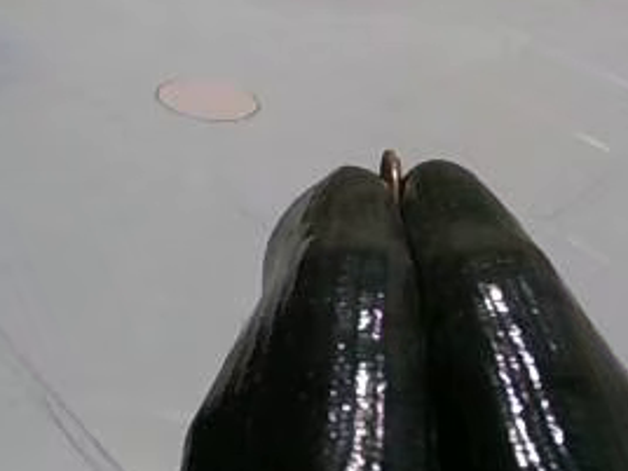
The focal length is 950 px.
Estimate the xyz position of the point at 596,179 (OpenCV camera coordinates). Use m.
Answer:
(0.125, -0.025, 0.419)

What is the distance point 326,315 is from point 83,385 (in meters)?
0.191

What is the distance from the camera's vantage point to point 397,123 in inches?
17.06

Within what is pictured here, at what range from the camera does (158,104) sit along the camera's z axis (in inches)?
15.92

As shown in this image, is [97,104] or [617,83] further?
[617,83]

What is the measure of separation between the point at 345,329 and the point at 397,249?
1.2 cm

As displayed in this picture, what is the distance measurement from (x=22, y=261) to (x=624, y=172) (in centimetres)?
27.6

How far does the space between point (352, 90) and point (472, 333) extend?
0.400 m

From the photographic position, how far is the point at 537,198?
0.391m

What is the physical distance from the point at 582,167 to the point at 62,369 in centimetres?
26.6

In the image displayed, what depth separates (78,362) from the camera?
0.252 m

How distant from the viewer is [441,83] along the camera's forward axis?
1.622ft

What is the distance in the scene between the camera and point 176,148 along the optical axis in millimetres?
369

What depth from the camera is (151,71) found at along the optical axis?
436mm

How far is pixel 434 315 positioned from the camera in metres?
0.071

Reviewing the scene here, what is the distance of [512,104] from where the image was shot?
0.485 meters

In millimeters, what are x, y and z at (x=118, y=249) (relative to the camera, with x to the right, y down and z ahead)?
(-62, 4, 301)

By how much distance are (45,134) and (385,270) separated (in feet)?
1.029

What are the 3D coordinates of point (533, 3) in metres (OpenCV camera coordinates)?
(0.165, -0.175, 0.704)
